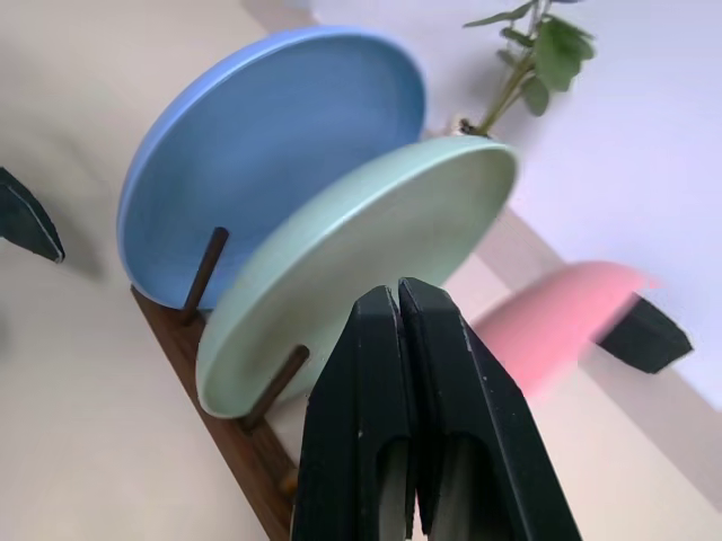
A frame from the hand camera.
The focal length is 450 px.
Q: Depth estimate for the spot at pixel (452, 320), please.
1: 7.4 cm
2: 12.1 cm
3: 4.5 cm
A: 1
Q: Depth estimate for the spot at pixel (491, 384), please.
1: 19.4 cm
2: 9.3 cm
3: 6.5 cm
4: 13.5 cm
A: 3
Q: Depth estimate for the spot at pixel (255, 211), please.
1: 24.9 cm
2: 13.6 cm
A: 1
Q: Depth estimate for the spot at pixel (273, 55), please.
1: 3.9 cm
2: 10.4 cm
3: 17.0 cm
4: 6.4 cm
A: 3
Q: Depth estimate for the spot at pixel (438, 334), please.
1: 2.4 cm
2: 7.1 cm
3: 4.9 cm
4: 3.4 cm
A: 2
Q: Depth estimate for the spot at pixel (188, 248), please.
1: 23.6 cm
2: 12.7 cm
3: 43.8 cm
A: 1
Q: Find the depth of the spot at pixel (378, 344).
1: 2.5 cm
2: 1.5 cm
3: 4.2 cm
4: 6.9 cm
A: 4
